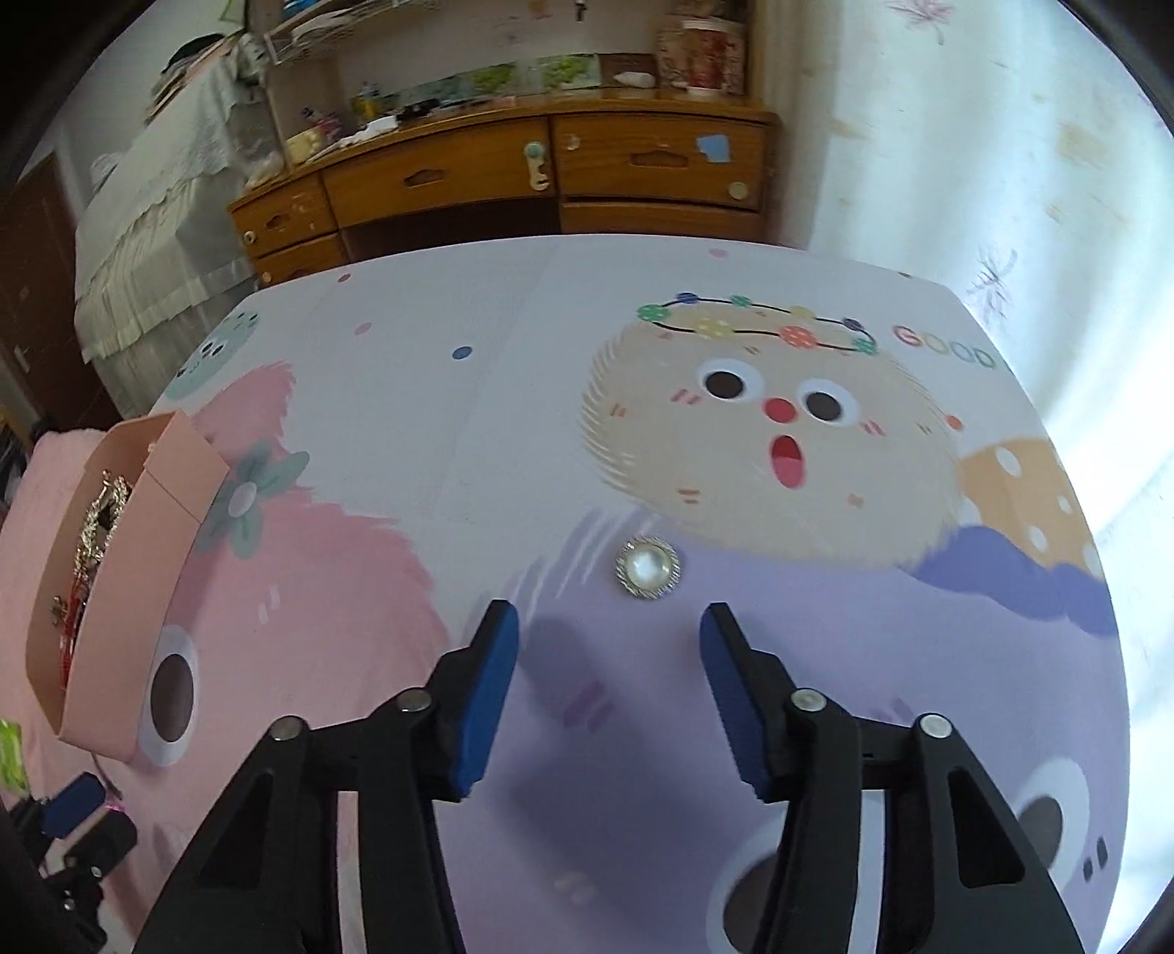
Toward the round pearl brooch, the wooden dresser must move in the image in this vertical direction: down.
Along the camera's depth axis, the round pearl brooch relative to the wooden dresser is closer.
